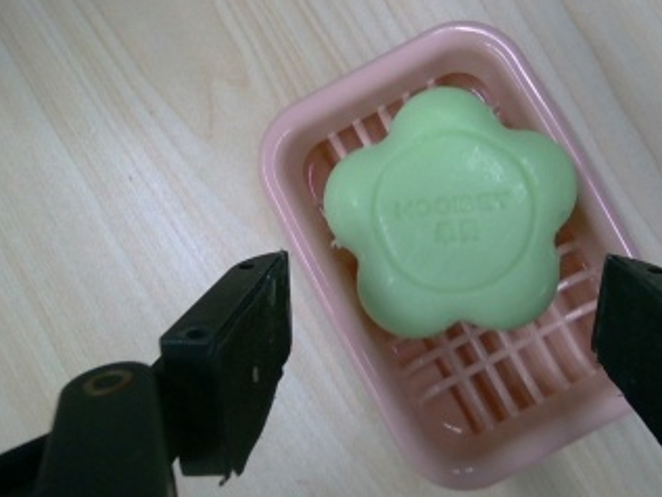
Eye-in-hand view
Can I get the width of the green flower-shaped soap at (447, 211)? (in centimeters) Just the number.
6.1
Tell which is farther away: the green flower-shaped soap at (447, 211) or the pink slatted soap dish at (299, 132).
pink slatted soap dish
